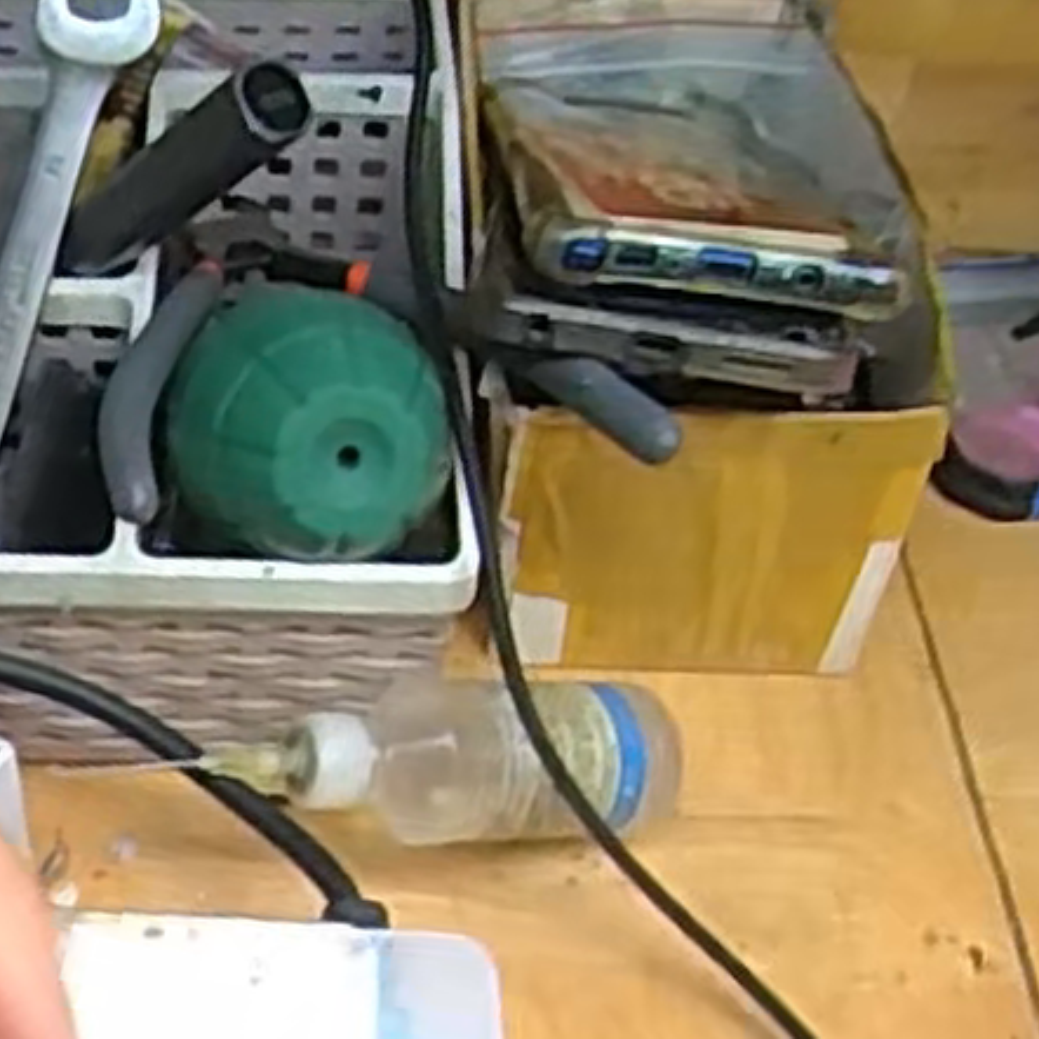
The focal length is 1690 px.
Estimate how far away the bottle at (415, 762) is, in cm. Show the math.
Edge pixels: (206, 762), (680, 762)
Real size: about 10.3 cm
Apparent size = 680 - 206 = 474 px
Distance from the camera = focal length * real size / apparent size = 1690 * 10.3 / 474 = 36.7 cm
